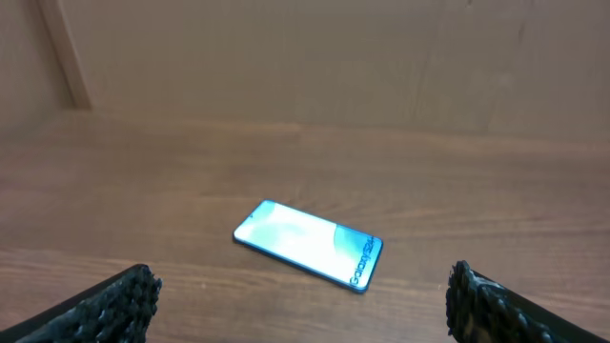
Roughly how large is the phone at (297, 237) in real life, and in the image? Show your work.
Actual span ≈ 15.5 cm
Edge pixels: (248, 217), (374, 268)
Apparent span = sqrt((374 - 248)^2 + (268 - 217)^2) = 136 px
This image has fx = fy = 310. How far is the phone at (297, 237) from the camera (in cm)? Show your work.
Distance from the camera = focal length * actual span / apparent span = 310 * 15.5 / 136 = 35.3 cm
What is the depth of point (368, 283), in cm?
29.9
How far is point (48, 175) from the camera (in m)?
0.451
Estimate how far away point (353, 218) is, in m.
0.388
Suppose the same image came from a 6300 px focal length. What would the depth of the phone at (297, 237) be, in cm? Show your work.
Distance from the camera = focal length * actual span / apparent span = 6300 * 15.5 / 136 = 718.0 cm
